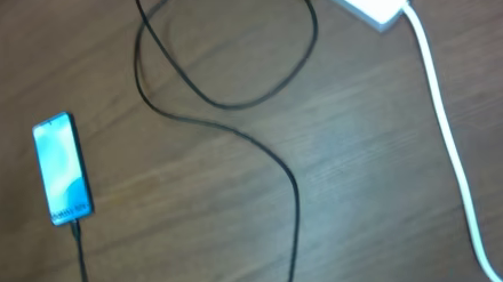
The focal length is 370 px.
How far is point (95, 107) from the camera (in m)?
0.54
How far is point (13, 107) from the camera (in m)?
0.60
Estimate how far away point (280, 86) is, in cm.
45.2
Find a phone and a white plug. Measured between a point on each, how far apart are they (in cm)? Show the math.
Phone: pixel (54, 133), depth ~ 55.3 cm
White plug: pixel (374, 1), depth ~ 39.6 cm
Offset in the image plane ~ 43.5 cm
Depth offset = 55.3 - 39.6 = 15.7 cm
Total distance = sqrt(offset in the image plane**2 + depth offset**2) = sqrt(43.5**2 + 15.7**2) = 46.2 cm
